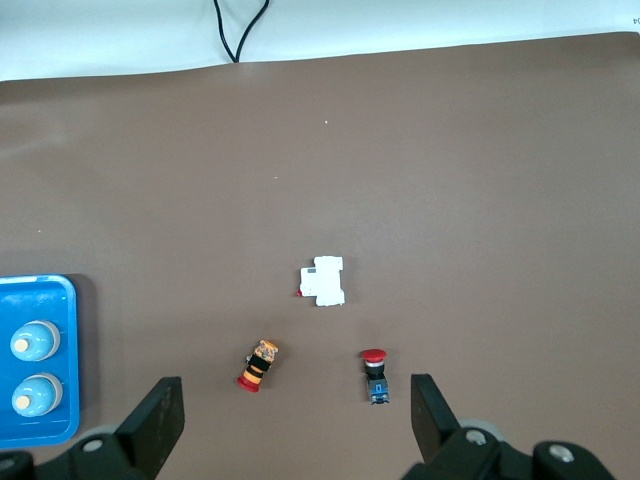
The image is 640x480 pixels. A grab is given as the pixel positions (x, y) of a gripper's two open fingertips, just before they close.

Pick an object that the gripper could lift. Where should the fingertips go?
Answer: [[242, 354], [274, 370]]

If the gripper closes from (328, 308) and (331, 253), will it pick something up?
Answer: Yes

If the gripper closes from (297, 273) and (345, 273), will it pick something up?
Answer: Yes

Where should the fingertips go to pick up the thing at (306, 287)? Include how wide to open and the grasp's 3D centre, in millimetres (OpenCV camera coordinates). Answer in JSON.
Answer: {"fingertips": [[295, 280], [345, 280]], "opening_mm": 82, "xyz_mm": [-3, 63, 632]}

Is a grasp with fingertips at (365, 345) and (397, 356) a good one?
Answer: No

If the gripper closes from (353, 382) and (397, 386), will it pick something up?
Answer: Yes

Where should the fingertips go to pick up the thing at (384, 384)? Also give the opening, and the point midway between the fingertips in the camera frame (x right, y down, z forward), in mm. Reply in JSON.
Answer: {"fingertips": [[359, 375], [390, 372]], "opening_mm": 51, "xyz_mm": [85, 214, 624]}

